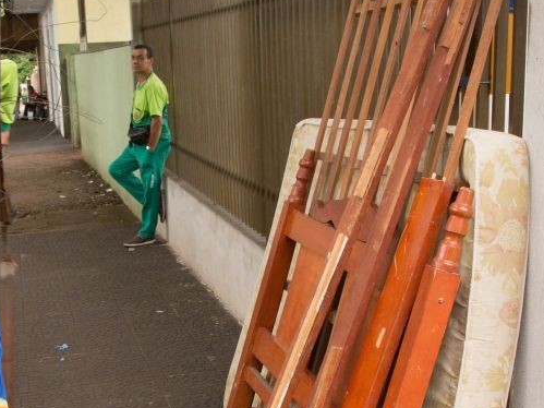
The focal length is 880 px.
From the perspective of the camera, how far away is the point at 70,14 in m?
19.8

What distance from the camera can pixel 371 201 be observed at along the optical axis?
2.69 meters

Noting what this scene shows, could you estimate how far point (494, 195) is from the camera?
239 cm

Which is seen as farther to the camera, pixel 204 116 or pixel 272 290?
pixel 204 116

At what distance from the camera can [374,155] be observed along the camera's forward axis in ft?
8.84

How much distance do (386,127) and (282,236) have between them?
92cm

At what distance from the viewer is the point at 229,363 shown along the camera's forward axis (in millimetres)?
5004

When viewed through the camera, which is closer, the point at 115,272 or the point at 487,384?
the point at 487,384

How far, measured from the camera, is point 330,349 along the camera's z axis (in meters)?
2.63

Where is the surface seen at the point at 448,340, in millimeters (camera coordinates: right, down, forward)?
(496, 384, 2484)

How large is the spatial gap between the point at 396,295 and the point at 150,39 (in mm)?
6126

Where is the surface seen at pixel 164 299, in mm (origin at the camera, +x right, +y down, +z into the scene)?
(-776, 685, 6312)

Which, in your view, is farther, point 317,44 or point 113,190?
point 113,190

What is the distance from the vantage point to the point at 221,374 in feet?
15.9

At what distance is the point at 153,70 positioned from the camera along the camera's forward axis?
7.92 metres

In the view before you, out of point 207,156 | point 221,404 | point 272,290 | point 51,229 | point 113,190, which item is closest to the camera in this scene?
point 272,290

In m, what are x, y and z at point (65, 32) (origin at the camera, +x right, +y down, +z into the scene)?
(-5.01, -4.18, 21.28)

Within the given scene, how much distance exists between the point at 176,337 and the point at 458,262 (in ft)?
11.0

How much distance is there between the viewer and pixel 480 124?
2.80m

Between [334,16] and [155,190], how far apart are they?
4.21m

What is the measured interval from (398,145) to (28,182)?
1116 centimetres

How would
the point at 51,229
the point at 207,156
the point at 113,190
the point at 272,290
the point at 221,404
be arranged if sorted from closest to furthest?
the point at 272,290 → the point at 221,404 → the point at 207,156 → the point at 51,229 → the point at 113,190

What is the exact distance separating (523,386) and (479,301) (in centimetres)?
36
